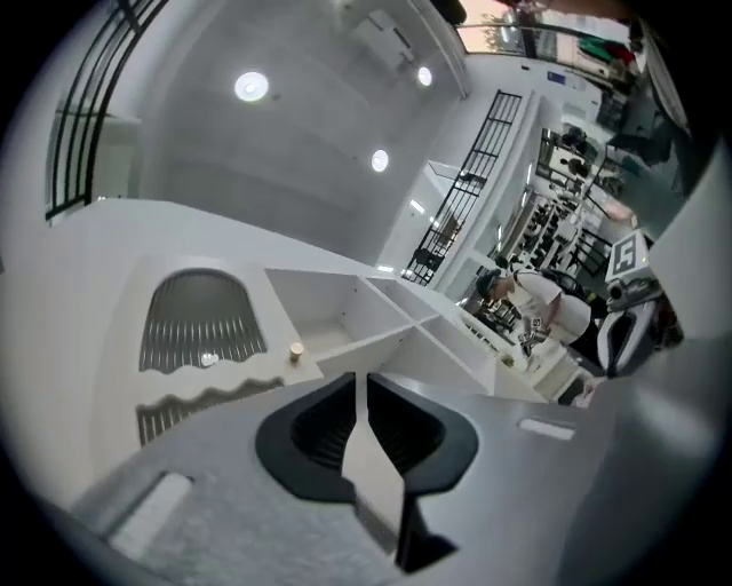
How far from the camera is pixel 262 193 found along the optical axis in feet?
11.780

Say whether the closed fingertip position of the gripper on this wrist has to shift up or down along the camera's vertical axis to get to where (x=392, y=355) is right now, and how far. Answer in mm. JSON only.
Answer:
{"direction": "down", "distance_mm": 182}

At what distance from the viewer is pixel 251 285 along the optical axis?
1.097 ft

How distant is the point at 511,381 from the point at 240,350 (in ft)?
3.147

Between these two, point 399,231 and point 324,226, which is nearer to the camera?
point 324,226

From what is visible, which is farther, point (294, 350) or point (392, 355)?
point (392, 355)

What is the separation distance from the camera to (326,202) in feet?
15.493

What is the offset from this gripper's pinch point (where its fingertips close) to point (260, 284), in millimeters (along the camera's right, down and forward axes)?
(-244, -69, 244)

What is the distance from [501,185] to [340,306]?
5.180 m

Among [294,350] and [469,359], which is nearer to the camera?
[294,350]

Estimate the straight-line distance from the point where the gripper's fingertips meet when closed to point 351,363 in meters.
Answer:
0.288

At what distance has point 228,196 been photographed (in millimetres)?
3108

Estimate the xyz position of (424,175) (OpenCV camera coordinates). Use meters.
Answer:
(2.074, -4.020, 5.169)

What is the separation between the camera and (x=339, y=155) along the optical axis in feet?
13.241

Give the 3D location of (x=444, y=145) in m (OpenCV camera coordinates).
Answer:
(2.631, -4.839, 4.432)

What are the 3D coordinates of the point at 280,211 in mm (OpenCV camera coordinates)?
(-2267, -2161, 4141)

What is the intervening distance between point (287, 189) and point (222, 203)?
1.654 m

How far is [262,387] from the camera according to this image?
0.607ft

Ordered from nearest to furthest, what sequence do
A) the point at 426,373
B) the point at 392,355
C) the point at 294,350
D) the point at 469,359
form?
the point at 294,350 → the point at 426,373 → the point at 392,355 → the point at 469,359

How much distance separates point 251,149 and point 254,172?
0.546 m

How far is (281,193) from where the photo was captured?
388.4 cm

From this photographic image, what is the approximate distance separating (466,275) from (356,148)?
490.9 centimetres

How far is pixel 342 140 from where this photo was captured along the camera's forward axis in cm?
381.5

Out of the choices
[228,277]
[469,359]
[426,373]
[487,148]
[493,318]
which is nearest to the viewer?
[228,277]

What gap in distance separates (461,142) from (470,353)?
6.620m

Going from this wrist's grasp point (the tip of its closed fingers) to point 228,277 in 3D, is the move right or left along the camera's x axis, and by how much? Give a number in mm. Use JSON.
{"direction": "left", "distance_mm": 309}

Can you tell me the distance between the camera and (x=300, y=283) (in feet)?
1.841
